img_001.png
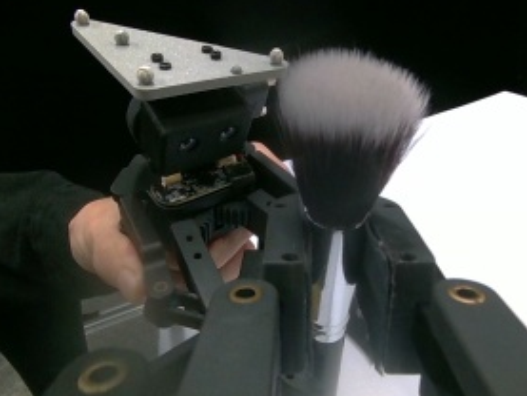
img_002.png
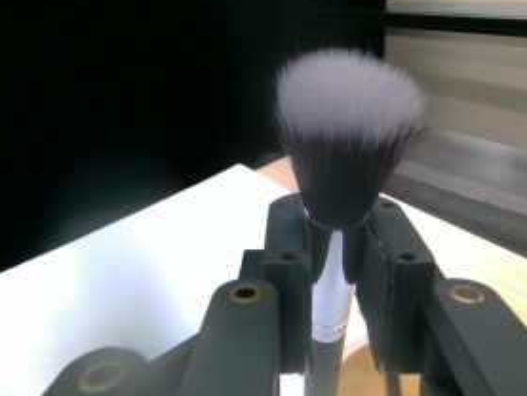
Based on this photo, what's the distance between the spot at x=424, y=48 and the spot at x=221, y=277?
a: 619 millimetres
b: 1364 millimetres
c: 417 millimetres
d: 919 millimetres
b
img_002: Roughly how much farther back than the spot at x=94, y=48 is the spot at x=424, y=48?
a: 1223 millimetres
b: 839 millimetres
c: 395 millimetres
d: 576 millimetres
c
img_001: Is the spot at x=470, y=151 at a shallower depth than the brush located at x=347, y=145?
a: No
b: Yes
a
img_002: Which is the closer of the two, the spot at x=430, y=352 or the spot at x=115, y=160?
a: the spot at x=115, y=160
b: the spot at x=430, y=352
b
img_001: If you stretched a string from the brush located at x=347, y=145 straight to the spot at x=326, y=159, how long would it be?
5 millimetres
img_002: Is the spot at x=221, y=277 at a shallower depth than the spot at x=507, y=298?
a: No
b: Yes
a
